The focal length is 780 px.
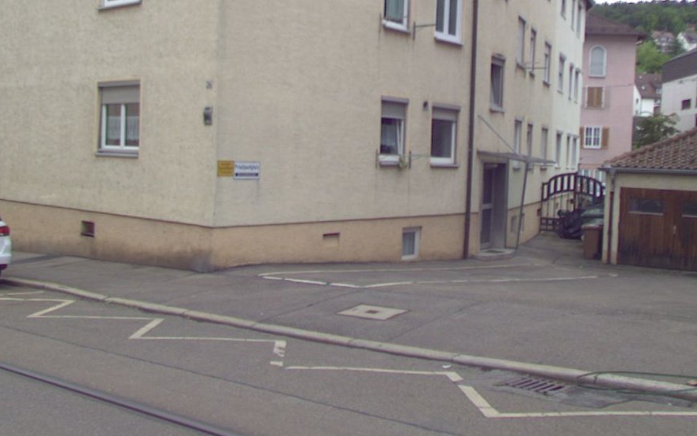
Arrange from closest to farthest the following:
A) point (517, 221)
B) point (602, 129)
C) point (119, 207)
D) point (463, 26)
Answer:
point (119, 207) → point (463, 26) → point (517, 221) → point (602, 129)

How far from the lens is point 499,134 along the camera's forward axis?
1984cm

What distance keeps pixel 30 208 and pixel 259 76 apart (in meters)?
6.80

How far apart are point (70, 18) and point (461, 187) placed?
9.38m

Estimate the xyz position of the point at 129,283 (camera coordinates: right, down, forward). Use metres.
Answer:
(-3.41, 0.99, 12.24)

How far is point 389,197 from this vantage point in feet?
54.2

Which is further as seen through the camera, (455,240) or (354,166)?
(455,240)

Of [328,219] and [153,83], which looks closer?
[153,83]

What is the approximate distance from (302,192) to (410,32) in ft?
15.2

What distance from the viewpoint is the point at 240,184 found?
13324 millimetres

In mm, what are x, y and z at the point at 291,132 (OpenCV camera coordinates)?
(-1042, -1507, 14134)

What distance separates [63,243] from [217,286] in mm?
5890

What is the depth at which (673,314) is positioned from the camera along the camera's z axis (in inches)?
329

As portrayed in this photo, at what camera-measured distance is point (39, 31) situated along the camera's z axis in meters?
16.6

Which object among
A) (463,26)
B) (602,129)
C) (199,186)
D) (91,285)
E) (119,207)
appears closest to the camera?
(91,285)

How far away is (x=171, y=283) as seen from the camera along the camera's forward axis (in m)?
12.4

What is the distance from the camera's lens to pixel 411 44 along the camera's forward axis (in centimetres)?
1674

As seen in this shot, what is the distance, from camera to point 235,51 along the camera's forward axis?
42.7 feet

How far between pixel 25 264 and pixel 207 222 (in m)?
4.81

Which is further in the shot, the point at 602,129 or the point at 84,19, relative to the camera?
the point at 602,129

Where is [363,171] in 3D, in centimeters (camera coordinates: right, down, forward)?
(31, -93, 1582)

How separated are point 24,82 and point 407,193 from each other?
8.69 metres

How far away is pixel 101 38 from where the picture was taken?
15.0m
